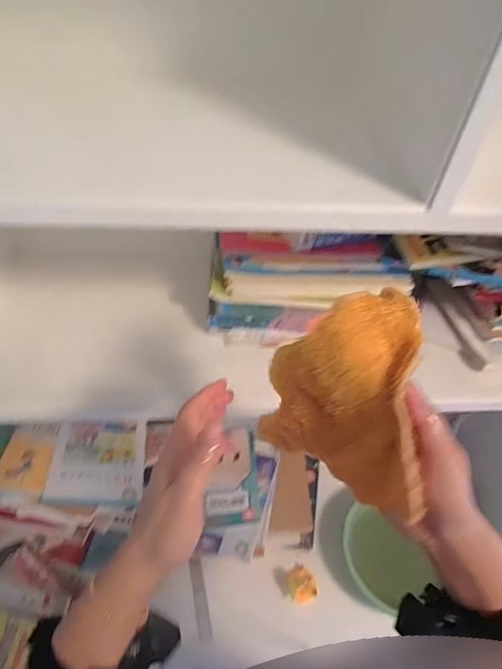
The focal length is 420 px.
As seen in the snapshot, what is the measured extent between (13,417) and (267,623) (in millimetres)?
710

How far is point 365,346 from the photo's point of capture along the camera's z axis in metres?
0.29

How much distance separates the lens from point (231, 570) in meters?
0.92

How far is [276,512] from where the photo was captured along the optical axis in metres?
1.06

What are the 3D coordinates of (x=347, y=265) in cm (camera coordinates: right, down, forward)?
(12.4, -8.7, 55.4)

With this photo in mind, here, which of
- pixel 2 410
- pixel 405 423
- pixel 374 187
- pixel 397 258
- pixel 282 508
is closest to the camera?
pixel 405 423

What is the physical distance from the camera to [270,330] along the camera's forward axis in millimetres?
574

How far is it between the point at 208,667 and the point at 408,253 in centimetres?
84.9

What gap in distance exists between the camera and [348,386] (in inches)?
11.47

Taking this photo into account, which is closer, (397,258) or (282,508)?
(397,258)

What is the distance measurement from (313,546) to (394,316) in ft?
2.71

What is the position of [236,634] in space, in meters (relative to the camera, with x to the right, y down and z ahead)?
(-0.030, 0.629, 0.841)

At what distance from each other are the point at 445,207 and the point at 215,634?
0.91 metres

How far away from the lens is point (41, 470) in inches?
31.58

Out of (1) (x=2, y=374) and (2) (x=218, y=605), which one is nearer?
(1) (x=2, y=374)

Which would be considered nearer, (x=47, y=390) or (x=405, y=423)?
(x=405, y=423)

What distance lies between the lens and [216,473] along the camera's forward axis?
0.97 meters

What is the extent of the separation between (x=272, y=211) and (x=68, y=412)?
36.7 centimetres

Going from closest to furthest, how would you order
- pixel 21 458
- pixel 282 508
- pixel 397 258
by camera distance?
pixel 397 258 < pixel 21 458 < pixel 282 508

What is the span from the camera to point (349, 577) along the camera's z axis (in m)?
0.88

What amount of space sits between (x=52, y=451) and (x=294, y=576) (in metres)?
0.59

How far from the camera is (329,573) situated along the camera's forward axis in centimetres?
90.8

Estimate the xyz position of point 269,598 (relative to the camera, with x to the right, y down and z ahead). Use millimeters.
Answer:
(42, 583, 889)
